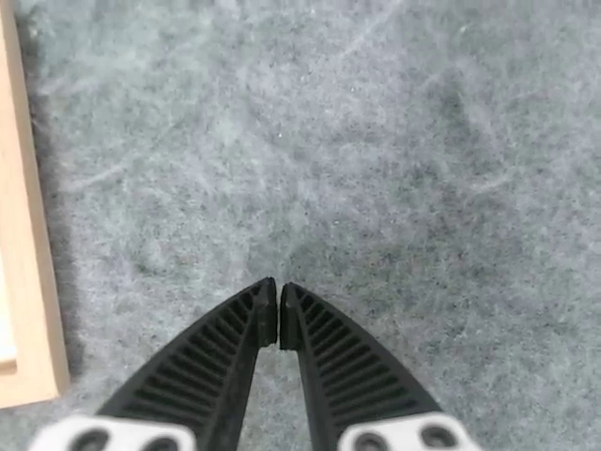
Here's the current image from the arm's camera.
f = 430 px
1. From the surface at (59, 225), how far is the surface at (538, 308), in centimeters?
Around 17 centimeters
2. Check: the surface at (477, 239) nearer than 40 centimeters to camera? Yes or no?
Yes
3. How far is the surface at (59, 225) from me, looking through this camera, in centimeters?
Around 14 centimeters
